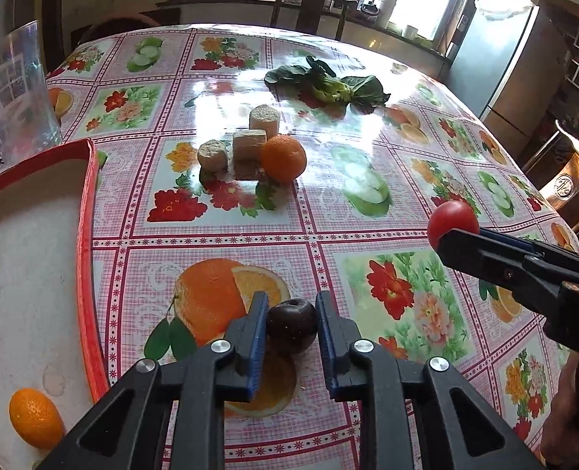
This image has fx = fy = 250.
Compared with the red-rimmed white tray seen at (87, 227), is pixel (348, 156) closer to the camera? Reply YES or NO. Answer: NO
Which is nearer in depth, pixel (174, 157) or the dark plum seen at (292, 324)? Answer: dark plum seen at (292, 324)
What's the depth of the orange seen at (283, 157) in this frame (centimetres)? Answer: 17.0
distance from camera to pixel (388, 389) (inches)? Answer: 2.3
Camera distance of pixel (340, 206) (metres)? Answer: 0.190
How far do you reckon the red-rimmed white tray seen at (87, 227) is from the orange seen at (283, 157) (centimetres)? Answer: 13.7
